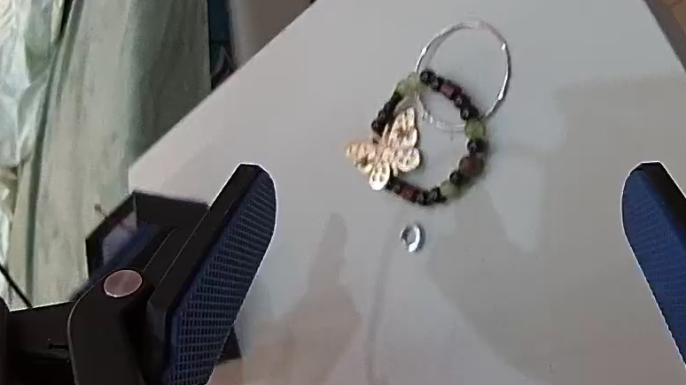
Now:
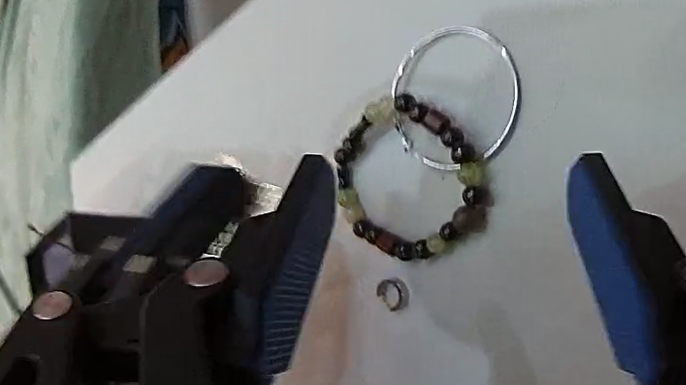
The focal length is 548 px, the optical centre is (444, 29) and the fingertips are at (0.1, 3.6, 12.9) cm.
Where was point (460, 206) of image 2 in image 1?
[464, 155]
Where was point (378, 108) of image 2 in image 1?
[406, 83]
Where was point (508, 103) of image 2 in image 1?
[502, 73]
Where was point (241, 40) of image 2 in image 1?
[281, 57]
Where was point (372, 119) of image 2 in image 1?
[403, 92]
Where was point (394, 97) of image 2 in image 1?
[419, 73]
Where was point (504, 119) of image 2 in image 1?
[499, 84]
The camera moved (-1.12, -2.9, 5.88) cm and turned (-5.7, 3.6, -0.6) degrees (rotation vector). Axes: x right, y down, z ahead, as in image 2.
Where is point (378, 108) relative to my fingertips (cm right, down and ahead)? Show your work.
Same point in image 1: (406, 83)
Lens distortion: small
Corrected for the turn = (406, 83) rotated by (5.7, -3.6, 0.6) degrees = (371, 28)
Shift in y = 28 - 108 = -80 px
Pixels from centre = 28 - 29 = -1 px
Depth = (focal length · move down - pixels from centre · move ahead) / shift = (548 · (-2.9) - (-1) · 5.88) / (-80) = (-1589.2 - (-5.88)) / (-80) = -1583.32 / (-80) = 19.8 cm
Right of the camera = (x - centre x) · depth / focal length = (378 - 444) · 19.8 / 548 = -2.4 cm
Down from the camera = (y - centre y) · depth / focal length = (108 - 29) · 19.8 / 548 = 2.9 cm
Offset = (right, down, depth) - fingertips = (-2.4, 2.9, 19.8) - (0.1, 3.6, 12.9) = (-2.5, -0.7, 6.9) cm
Is that point where the fingertips would close? no
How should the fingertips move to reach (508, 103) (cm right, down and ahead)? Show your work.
Same point in image 1: (502, 73)
Lens distortion: small
Corrected for the turn = (502, 73) rotated by (5.7, -3.6, 0.6) degrees = (467, 19)
Shift in y = 19 - 103 = -84 px
Pixels from centre = 19 - 29 = -10 px
Depth = (focal length · move down - pixels from centre · move ahead) / shift = (548 · (-2.9) - (-10) · 5.88) / (-84) = (-1589.2 - (-58.8)) / (-84) = -1530.4 / (-84) = 18.2 cm
Right of the camera = (x - centre x) · depth / focal length = (508 - 444) · 18.2 / 548 = 2.1 cm
Down from the camera = (y - centre y) · depth / focal length = (103 - 29) · 18.2 / 548 = 2.5 cm
Offset = (right, down, depth) - fingertips = (2.1, 2.5, 18.2) - (0.1, 3.6, 12.9) = (2.0, -1.1, 5.3) cm
Is that point where the fingertips would close? no
